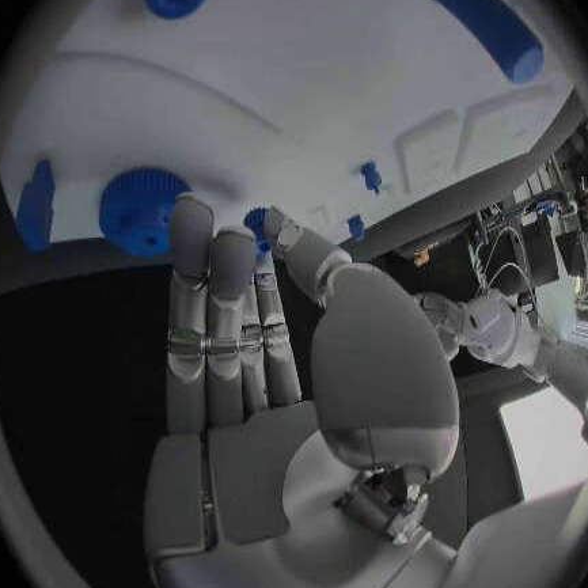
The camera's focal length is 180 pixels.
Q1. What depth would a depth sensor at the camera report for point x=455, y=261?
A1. Looks like 193.6 cm.

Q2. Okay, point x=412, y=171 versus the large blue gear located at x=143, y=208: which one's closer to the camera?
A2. The large blue gear located at x=143, y=208, I think.

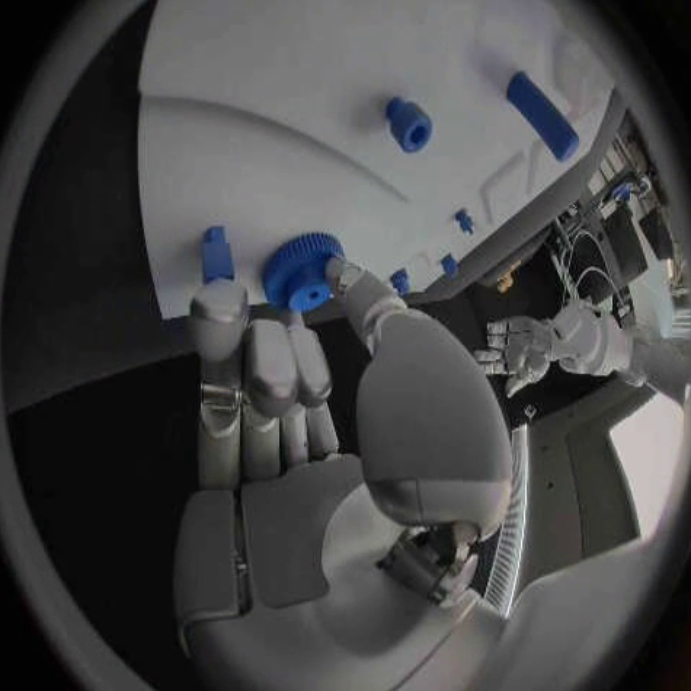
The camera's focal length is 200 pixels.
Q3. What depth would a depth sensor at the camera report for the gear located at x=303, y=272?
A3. Looks like 11.6 cm.

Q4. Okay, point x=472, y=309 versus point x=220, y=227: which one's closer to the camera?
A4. Point x=220, y=227, I think.

